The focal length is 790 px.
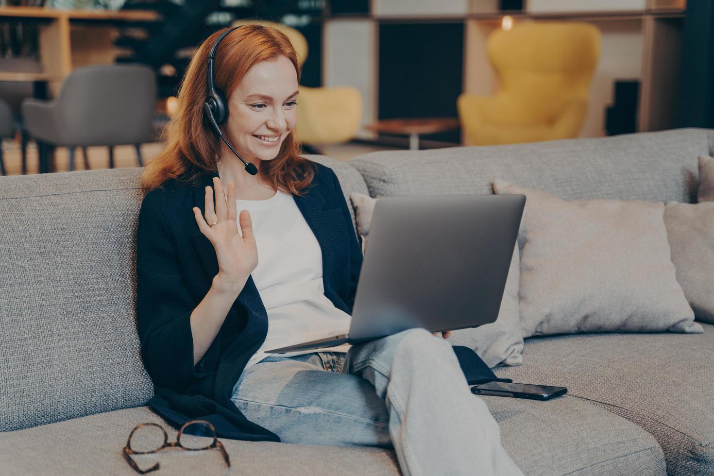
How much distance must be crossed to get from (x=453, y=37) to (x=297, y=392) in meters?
5.63

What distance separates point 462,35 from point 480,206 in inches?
215

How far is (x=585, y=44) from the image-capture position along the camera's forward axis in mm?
4688

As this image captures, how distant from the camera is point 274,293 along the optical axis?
156cm

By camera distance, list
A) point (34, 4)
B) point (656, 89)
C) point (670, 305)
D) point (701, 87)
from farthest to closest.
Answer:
point (34, 4)
point (656, 89)
point (701, 87)
point (670, 305)

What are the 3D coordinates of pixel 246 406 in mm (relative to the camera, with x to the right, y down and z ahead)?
(-199, 304, 1422)

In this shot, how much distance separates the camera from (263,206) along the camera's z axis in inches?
64.4

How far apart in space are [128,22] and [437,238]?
20.4 feet

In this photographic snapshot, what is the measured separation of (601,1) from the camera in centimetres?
494

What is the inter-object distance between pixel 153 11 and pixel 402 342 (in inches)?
256

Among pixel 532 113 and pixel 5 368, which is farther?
pixel 532 113

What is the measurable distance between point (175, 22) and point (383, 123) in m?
2.69

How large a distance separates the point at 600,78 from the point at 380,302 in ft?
15.1

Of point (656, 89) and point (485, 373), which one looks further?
point (656, 89)

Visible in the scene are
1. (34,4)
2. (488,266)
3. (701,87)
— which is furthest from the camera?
(34,4)

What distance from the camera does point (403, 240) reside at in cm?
126

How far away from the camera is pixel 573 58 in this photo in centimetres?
480

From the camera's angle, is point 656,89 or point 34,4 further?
point 34,4

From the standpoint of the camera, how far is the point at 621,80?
5.08 metres

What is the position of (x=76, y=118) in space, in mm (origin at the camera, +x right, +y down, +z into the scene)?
(-1589, -675, 4453)

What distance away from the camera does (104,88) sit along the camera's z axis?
177 inches

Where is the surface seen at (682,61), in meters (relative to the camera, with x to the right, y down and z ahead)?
(1.56, -0.85, 3.78)

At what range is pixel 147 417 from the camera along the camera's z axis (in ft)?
4.94
